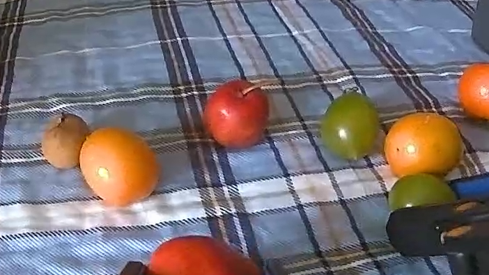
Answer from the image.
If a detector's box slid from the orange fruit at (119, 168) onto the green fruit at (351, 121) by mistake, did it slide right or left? right
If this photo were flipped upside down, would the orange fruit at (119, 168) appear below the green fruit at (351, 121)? no
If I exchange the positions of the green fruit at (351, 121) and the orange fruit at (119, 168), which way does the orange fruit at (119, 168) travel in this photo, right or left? right
